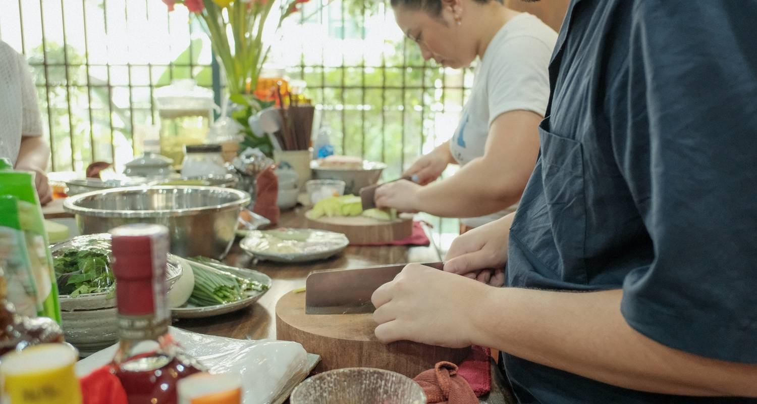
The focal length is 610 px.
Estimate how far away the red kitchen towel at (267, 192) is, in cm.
208.4
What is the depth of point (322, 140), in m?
3.197
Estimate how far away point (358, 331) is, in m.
0.938
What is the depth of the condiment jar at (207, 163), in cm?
226.4
